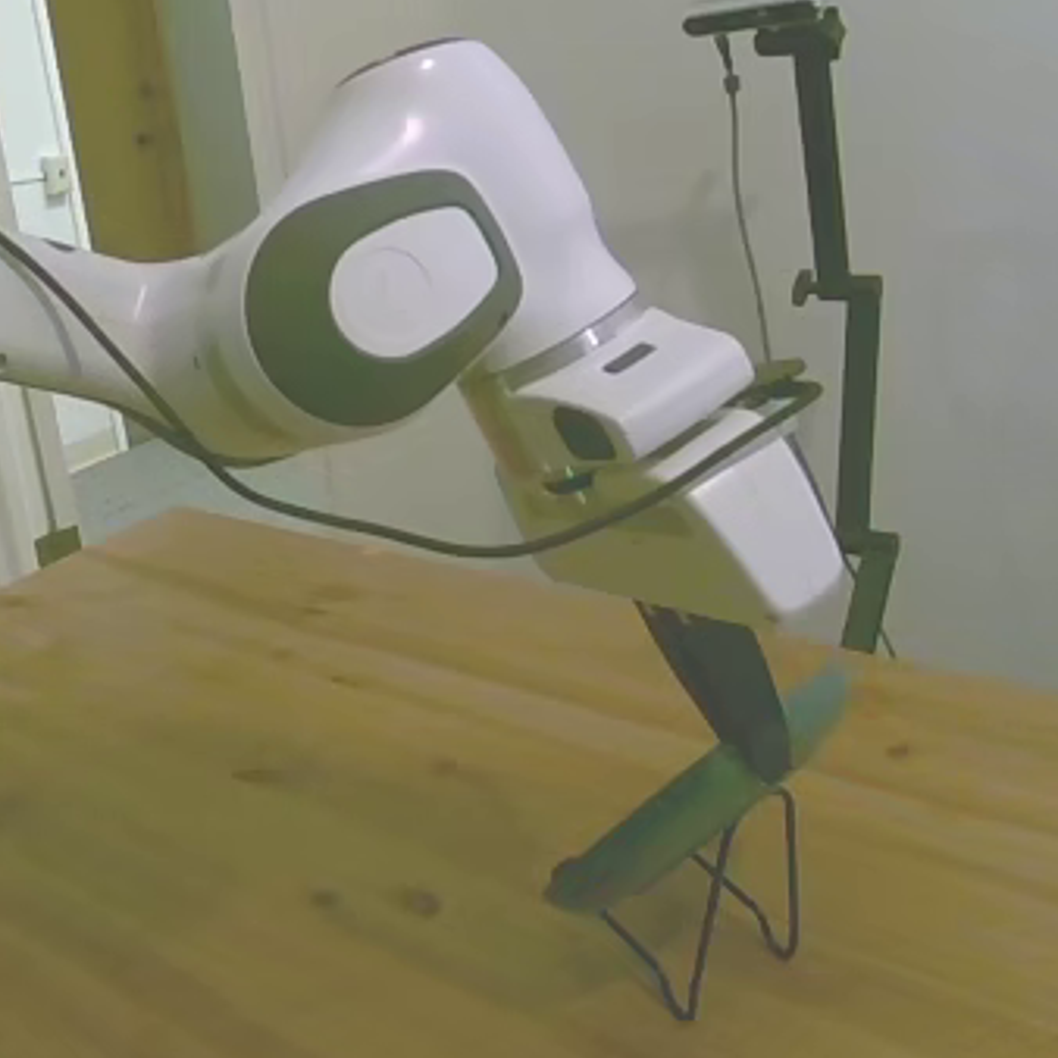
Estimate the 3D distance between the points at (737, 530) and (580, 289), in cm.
11.2
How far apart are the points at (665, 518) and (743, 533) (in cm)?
4.8
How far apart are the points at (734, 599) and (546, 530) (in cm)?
14.1
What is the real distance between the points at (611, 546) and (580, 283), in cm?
12.2
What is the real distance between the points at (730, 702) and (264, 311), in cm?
27.1
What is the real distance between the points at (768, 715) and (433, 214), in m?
0.266
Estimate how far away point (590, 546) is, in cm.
55.8
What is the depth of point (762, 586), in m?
0.440
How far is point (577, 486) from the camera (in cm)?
51.3
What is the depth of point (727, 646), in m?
0.519
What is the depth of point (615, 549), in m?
0.536
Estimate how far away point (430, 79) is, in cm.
47.9
